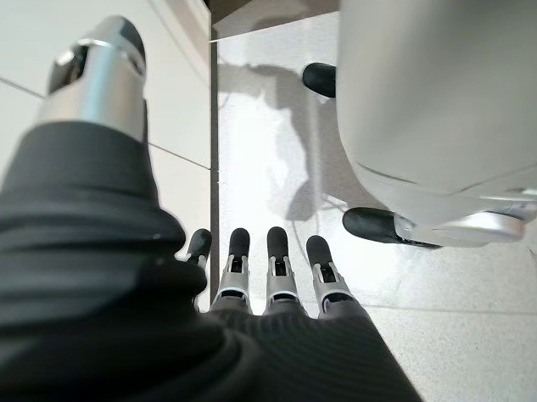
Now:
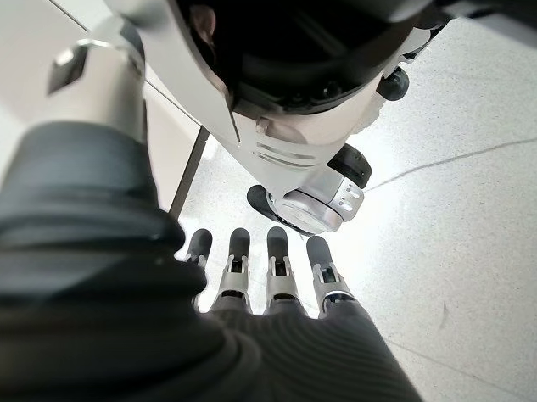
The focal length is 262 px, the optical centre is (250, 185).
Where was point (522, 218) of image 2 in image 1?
out of view
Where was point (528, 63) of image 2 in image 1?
out of view
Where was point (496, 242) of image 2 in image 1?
out of view
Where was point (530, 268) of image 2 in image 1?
out of view
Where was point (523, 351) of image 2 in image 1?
out of view
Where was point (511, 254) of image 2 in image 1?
out of view
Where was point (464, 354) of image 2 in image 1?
out of view
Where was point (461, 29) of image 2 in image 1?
out of view
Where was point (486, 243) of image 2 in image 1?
out of view
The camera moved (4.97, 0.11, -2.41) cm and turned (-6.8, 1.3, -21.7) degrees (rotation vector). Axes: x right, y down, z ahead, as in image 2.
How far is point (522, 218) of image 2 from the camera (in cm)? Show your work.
Same point in image 1: out of view, so can't triangulate
Depth by eye ≈ 49.5 cm
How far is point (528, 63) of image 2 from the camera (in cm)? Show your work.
Same point in image 1: out of view, so can't triangulate
Depth by eye ≈ 53.2 cm
